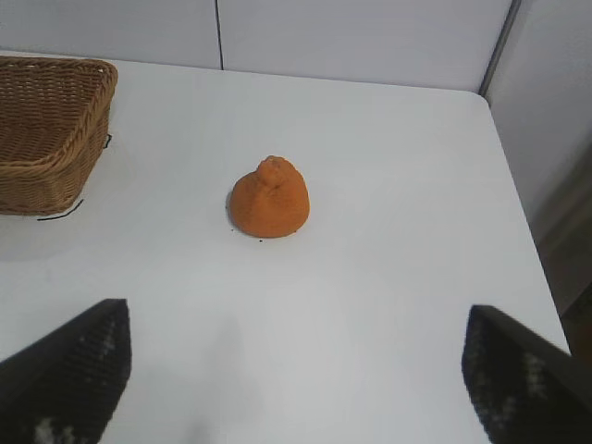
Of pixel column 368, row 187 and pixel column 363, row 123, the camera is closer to pixel column 368, row 187.
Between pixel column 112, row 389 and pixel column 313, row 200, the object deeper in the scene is pixel column 313, row 200.
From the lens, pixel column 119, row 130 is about 59.4 centimeters away.
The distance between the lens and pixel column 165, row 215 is 49.3 centimeters.
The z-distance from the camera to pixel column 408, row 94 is 68.1 centimeters.
